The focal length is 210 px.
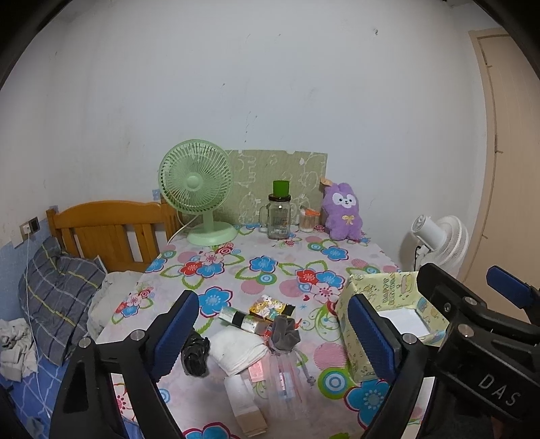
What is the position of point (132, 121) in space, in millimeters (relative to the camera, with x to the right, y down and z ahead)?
(-564, -462, 604)

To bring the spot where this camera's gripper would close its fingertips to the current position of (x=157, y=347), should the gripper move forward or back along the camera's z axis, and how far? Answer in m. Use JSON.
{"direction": "back", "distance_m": 0.067}

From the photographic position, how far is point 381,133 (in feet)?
2.236

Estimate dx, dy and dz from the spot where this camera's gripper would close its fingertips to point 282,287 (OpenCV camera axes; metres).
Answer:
(0.023, 0.080, 0.328)

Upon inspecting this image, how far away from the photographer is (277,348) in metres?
0.277

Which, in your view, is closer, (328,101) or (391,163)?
(328,101)

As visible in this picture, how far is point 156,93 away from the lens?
0.569 metres

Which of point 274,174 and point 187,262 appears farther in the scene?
point 274,174

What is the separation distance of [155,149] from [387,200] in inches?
38.56

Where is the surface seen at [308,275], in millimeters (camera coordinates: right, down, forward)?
(90, 97, 500)

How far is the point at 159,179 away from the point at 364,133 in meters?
0.742

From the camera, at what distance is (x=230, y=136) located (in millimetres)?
676

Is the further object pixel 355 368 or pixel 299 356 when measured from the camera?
pixel 299 356

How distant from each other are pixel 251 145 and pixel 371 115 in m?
0.490

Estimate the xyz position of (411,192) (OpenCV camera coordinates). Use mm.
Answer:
(638, -200, 784)

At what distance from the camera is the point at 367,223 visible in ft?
2.743

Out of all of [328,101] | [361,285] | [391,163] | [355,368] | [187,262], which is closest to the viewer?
[355,368]

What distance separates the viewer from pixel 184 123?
0.639m

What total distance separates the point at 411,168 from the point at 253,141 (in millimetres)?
687

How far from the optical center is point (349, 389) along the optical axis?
0.739 feet

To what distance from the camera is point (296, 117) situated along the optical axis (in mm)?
657

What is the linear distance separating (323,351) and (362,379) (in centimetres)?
8.7

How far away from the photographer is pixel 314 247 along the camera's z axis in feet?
2.105

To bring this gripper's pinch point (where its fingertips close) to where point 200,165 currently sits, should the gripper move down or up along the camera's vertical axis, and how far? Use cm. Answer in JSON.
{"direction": "up", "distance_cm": 21.8}

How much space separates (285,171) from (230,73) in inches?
17.13

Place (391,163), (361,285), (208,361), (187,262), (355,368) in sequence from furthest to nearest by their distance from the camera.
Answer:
(391,163), (187,262), (361,285), (208,361), (355,368)

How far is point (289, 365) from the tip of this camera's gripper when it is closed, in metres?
0.188
